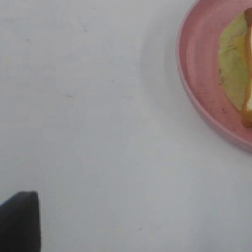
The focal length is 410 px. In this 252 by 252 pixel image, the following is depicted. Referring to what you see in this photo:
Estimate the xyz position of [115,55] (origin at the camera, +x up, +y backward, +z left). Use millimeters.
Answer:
(73, -421, 11)

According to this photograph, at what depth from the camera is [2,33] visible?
17.32 inches

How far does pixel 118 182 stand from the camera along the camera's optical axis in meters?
0.360

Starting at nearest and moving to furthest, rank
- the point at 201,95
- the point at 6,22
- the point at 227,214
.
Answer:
the point at 227,214 < the point at 201,95 < the point at 6,22

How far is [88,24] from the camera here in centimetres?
44.0

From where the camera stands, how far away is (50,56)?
16.69 inches

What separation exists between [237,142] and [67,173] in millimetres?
150

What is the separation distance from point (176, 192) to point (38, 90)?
0.166 metres

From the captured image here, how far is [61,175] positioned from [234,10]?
242 mm

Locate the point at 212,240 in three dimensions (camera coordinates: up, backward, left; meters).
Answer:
(-0.093, -0.333, -0.069)

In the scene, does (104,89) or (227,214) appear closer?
(227,214)

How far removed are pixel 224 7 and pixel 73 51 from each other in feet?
0.537

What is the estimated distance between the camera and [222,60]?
1.277 ft

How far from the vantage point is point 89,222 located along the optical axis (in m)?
0.346

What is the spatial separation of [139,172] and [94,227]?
2.35 inches

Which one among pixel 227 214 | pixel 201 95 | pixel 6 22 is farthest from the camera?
pixel 6 22

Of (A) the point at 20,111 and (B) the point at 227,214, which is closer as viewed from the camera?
(B) the point at 227,214

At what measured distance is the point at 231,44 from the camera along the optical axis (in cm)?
38.7

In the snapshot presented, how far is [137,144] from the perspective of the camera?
37.5 cm

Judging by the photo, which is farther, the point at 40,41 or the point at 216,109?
the point at 40,41

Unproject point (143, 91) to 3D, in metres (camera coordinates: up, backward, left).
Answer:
(0.034, -0.400, -0.018)

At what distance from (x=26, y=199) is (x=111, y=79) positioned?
0.999ft

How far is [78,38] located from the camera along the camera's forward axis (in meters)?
0.433
